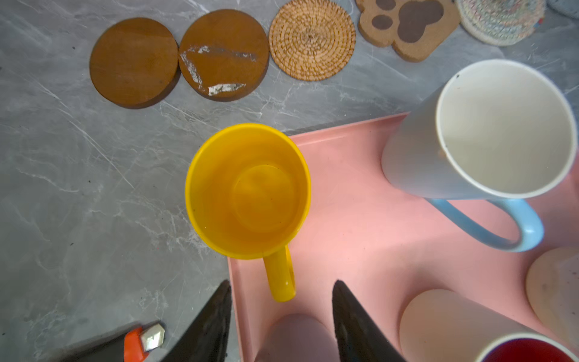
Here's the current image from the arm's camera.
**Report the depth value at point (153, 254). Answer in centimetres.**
approximately 22.5 centimetres

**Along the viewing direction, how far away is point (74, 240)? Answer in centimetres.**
approximately 23.0 centimetres

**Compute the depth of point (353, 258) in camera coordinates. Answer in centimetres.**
approximately 21.4 centimetres

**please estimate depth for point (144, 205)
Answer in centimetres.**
approximately 23.3 centimetres

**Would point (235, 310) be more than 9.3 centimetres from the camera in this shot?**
yep

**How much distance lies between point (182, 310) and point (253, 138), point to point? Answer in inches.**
approximately 7.5 inches

